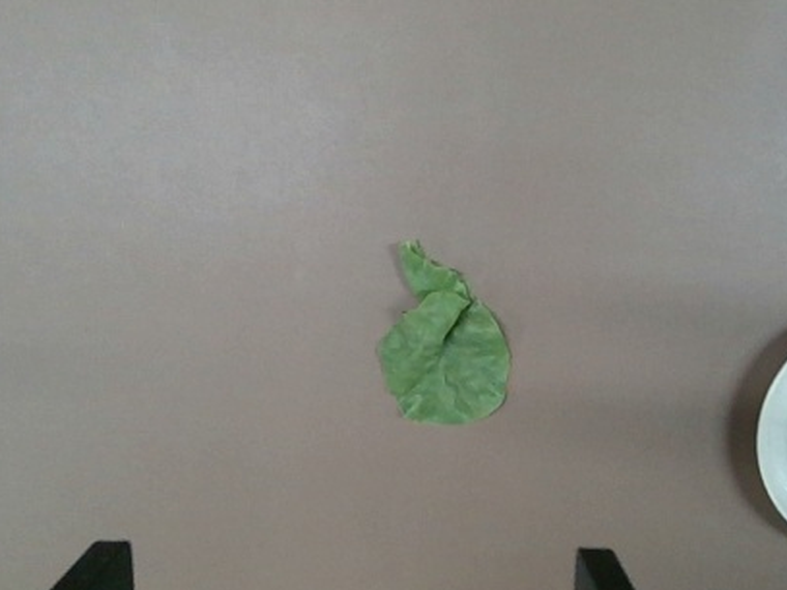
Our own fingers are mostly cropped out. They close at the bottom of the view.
If the hand keeps moving straight where it points, how far until the fingertips are level with the thin crinkled green lettuce leaf at (445,360)?
(1) 252 mm (2) 432 mm
Answer:
2
Which direction and how far sideways to align the fingertips with the thin crinkled green lettuce leaf at (445,360)?
(1) 44 mm to the left (2) 44 mm to the right
Answer:
2
